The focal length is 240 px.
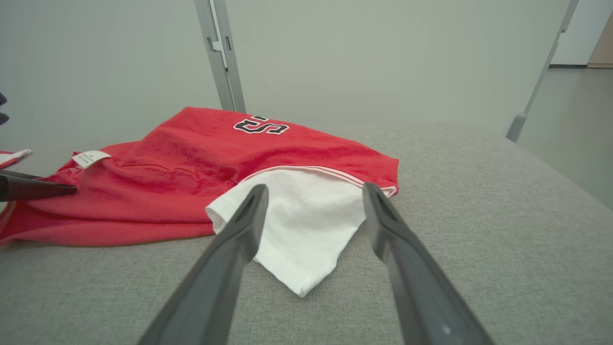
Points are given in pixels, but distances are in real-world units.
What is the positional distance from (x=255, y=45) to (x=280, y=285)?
66.2 centimetres

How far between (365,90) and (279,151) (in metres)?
0.572

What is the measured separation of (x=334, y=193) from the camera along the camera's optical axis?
209 millimetres

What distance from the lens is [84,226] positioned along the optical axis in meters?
0.227

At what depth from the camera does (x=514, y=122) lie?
2.662ft

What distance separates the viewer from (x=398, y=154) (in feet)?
1.115

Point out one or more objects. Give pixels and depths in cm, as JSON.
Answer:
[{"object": "white sleeve", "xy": [302, 225], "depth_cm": 20.8}]

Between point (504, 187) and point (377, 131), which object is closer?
point (504, 187)

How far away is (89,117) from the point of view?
76.7cm

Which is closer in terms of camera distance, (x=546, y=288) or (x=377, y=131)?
(x=546, y=288)

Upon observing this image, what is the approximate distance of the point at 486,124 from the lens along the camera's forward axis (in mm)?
811

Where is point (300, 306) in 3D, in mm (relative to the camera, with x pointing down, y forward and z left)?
(101, 175, 4)

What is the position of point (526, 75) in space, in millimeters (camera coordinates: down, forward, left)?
(-307, 723, -705)

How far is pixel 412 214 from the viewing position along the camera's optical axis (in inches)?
9.51

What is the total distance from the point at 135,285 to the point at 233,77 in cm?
64.4

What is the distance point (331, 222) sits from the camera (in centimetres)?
20.7

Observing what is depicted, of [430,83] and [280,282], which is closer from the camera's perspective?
[280,282]

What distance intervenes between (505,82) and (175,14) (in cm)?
100.5
